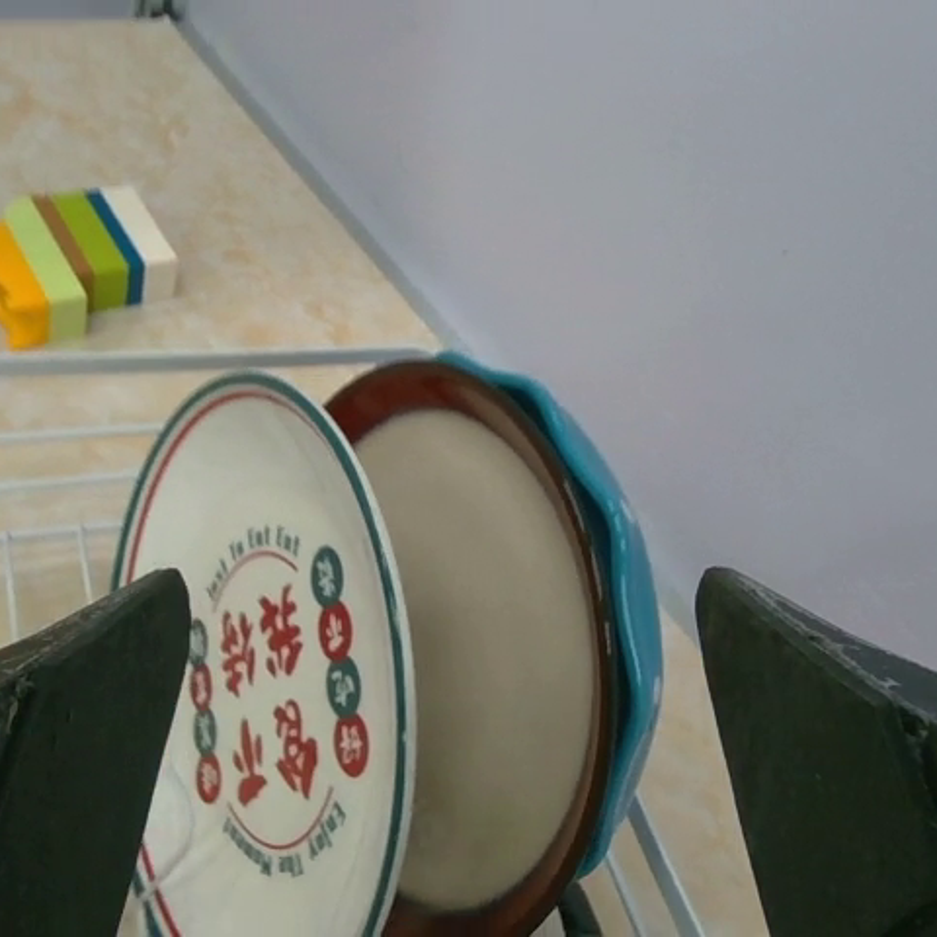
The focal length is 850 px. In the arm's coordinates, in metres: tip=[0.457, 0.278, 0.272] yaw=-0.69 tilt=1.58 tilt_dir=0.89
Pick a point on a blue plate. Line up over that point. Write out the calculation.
Blue plate: pixel (619, 541)
Going straight down, the gripper lands at: (210, 920)
Error right in the picture: about 0.068 m
Error up in the picture: about 0.057 m
Picture right, in the arm's axes = (cos(yaw), sin(yaw)) = (cos(-0.69), sin(-0.69)) = (0.771, -0.637)
Picture up, in the arm's axes = (-sin(yaw), cos(yaw)) = (0.637, 0.771)
Move = error right * picture right + error up * picture up = 0.068 * (0.771, -0.637) + 0.057 * (0.637, 0.771) = (0.089, 0.001) m
New position = tip + move = (0.457, 0.278) + (0.089, 0.001) = (0.546, 0.279) m
Distance to move = sqrt(0.089^2 + 0.001^2) = 0.089 m
Lined up already (within 0.02 m)? 0.089 >= 0.02, so no
